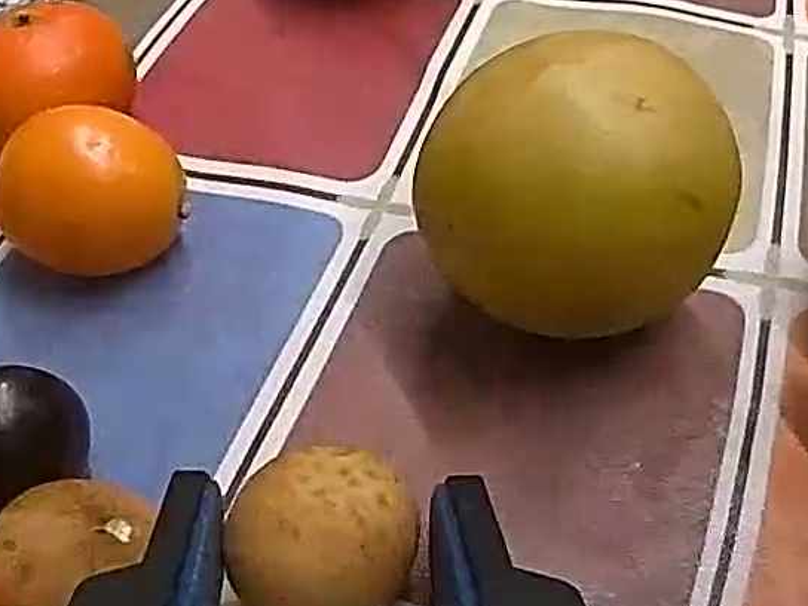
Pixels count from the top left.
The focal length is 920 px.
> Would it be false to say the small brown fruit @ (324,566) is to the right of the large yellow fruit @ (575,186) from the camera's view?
yes
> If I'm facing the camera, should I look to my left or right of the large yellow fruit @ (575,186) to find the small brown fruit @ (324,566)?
right
